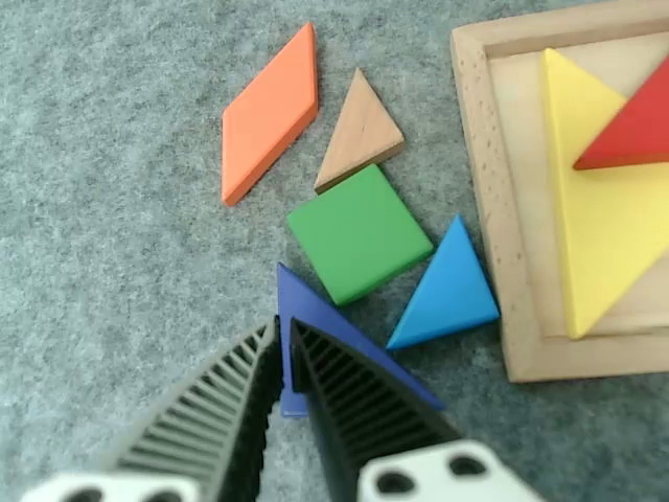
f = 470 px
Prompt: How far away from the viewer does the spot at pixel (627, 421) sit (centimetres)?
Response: 13.6

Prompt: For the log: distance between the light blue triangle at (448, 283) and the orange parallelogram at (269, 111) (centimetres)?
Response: 8.7

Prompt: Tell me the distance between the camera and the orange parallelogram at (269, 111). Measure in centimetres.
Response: 17.0

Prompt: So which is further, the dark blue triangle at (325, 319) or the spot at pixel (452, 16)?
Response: spot at pixel (452, 16)

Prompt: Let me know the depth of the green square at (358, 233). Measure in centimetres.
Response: 14.8

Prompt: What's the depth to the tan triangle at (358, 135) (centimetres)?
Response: 16.2

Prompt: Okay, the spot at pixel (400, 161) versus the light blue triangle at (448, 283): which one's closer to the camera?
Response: light blue triangle at (448, 283)

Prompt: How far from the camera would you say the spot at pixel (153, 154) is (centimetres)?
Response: 18.0

